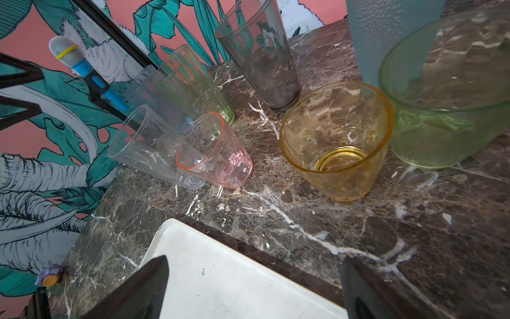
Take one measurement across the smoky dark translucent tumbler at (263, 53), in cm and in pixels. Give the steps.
Physical size ≈ 7.5 cm
Endpoints: (235, 62), (288, 47)
Size in the image = sqrt((288 - 235)^2 + (62 - 47)^2) = 55 px
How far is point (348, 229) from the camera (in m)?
0.184
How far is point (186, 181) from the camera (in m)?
0.311
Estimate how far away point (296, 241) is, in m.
0.205
